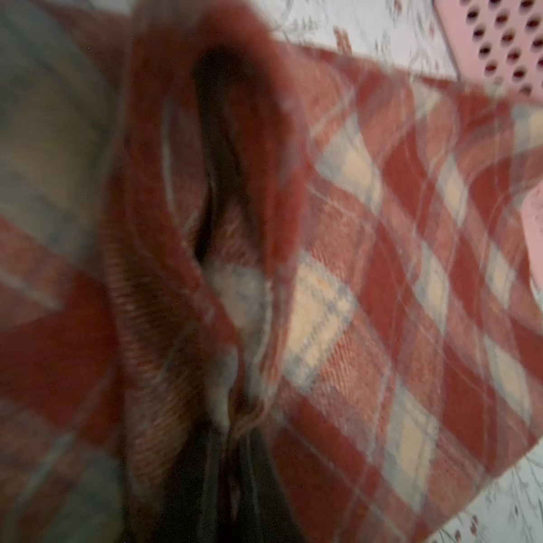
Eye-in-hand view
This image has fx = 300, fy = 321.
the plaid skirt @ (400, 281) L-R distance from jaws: Right 89 mm
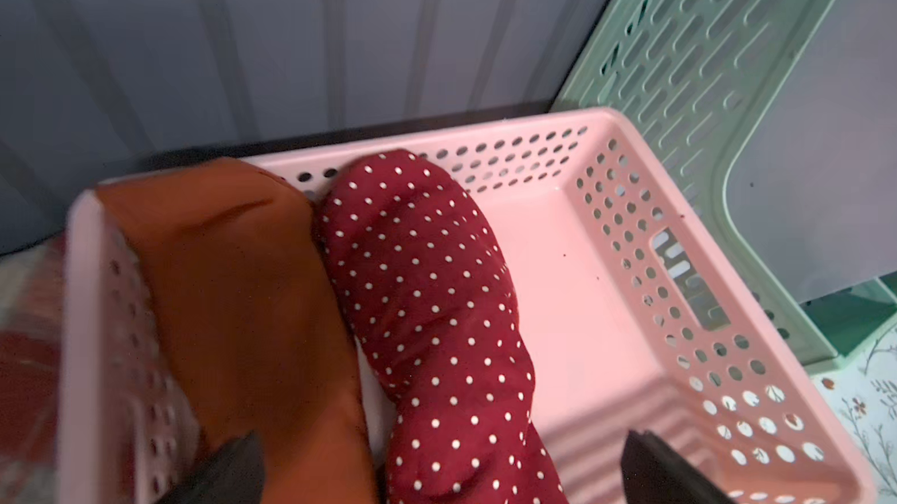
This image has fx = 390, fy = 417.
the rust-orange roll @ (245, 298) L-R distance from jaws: Left 98 mm
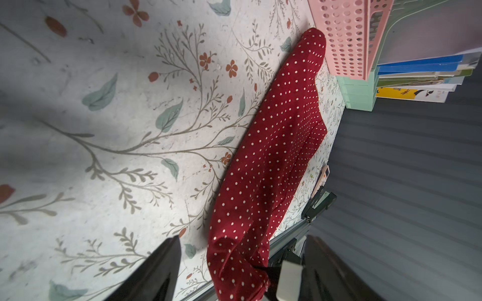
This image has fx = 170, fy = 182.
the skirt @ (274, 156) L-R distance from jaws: Right 54 mm
